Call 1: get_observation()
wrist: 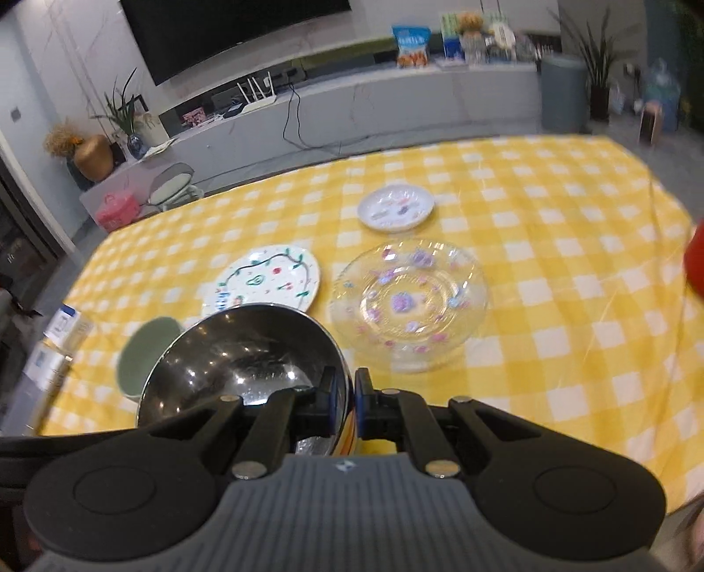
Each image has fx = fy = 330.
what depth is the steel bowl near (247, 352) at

Its depth is about 0.19 m.

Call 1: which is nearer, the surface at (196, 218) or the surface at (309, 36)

It's the surface at (196, 218).

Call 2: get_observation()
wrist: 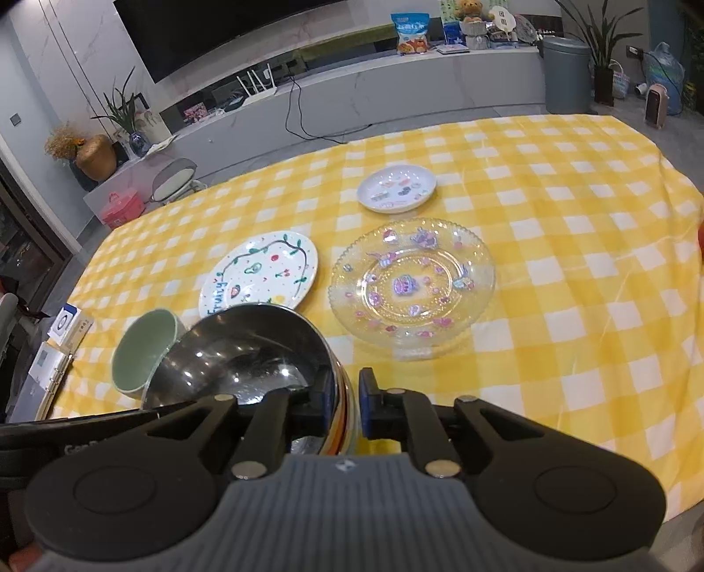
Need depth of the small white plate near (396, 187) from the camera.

It's about 0.39 m away.

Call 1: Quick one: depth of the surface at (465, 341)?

Depth: 0.27 m.

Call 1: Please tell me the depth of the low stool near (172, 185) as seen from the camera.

About 1.34 m.

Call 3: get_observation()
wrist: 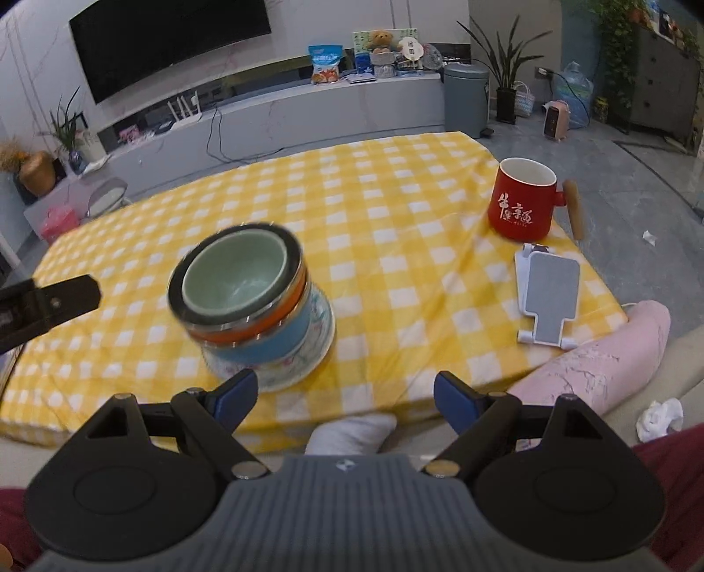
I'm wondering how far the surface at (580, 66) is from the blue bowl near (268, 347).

About 2.55 m apart.

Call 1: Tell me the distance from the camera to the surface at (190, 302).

That's 0.39 m.

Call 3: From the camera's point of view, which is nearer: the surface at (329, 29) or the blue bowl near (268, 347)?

The blue bowl near (268, 347), it seems.

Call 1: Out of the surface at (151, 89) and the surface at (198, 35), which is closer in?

That would be the surface at (198, 35).

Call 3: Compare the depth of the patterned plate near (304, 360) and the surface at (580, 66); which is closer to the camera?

The patterned plate near (304, 360) is closer.

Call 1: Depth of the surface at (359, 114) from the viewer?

Roughly 1.46 m from the viewpoint.

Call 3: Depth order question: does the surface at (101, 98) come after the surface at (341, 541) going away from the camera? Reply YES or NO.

YES.

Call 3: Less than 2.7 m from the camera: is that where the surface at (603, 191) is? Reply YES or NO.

YES.

